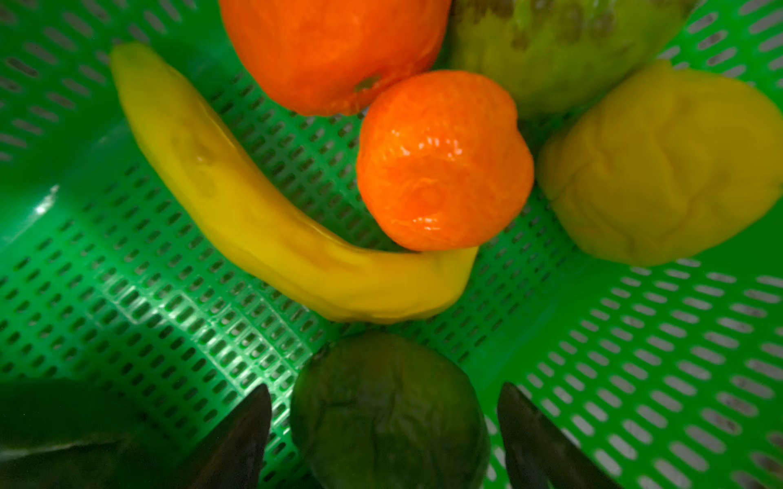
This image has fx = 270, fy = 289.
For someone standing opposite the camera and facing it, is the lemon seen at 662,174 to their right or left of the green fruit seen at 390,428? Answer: left
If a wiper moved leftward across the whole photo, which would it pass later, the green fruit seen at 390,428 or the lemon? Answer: the green fruit
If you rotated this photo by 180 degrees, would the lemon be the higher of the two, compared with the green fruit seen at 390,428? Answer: no
